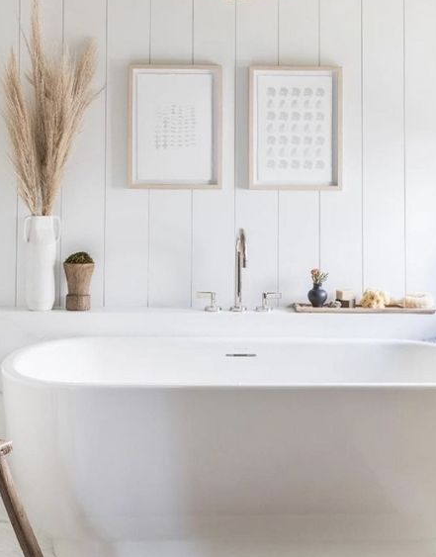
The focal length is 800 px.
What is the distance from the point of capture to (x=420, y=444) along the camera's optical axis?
2511 millimetres

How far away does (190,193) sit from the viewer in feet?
11.5

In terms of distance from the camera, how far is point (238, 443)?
2507 mm

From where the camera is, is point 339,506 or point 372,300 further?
point 372,300

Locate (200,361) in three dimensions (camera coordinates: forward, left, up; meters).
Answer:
(3.37, 0.07, -0.35)

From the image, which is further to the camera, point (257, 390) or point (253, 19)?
point (253, 19)

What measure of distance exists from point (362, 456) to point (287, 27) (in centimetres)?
193

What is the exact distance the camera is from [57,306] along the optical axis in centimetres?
350

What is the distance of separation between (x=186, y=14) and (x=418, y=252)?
147 cm

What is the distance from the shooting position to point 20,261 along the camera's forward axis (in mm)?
3490

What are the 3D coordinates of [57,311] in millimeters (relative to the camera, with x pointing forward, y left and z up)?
(3418, 681, -138)

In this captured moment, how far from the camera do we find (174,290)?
11.6 feet

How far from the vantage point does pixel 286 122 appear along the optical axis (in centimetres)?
349

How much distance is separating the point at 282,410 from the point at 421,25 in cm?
197

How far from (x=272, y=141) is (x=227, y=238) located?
1.53 feet

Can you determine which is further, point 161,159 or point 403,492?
point 161,159

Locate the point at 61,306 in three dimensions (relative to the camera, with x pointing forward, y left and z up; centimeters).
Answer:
(350, 68, -12)

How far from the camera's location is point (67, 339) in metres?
3.27

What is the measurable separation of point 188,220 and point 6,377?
119 cm

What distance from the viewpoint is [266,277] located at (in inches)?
140

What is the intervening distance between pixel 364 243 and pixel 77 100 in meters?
1.39
